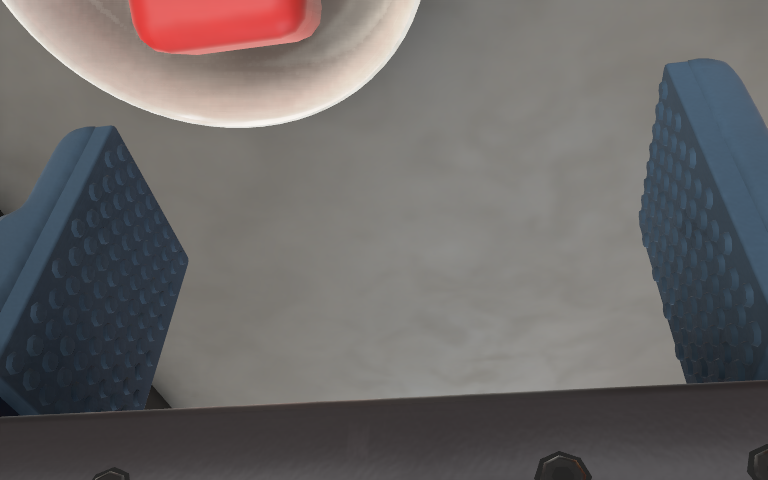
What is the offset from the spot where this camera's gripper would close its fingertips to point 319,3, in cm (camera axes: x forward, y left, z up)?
(5.3, 1.8, 5.1)

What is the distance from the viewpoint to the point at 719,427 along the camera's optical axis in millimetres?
61

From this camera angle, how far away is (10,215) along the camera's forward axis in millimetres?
110

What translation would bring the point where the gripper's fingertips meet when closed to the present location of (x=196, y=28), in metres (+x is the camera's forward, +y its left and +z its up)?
(0.036, 0.047, 0.039)

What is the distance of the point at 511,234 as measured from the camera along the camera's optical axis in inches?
12.27

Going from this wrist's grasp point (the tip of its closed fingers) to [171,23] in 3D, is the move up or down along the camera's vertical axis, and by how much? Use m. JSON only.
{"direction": "up", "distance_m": 0.040}

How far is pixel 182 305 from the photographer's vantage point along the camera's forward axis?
14.00 inches

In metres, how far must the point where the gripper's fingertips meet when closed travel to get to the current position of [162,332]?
0.055

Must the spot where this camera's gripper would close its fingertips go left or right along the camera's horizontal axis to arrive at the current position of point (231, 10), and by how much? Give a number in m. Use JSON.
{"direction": "left", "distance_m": 0.038}

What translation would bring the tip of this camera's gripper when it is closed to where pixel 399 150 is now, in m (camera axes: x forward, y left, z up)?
(0.143, -0.005, 0.023)

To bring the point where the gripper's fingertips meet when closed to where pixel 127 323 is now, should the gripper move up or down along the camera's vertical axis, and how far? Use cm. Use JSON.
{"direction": "down", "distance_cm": 2.7}

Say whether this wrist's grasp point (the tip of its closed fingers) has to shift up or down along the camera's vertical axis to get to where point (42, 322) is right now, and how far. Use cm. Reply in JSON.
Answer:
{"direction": "down", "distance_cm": 2.4}

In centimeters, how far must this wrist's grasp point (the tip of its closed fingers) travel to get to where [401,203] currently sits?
16.6

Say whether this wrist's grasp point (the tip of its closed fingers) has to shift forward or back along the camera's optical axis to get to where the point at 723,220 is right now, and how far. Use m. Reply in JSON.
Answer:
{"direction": "back", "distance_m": 0.041}

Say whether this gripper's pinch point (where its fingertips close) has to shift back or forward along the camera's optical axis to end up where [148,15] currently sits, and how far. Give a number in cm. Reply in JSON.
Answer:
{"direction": "forward", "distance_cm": 3.6}

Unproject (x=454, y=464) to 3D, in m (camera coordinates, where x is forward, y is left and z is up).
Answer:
(0.063, -0.006, -0.021)

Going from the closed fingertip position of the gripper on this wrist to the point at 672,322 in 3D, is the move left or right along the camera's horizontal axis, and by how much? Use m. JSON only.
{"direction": "right", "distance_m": 0.047}

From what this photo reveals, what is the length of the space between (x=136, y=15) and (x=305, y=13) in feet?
0.135

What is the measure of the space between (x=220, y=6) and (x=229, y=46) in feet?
0.044
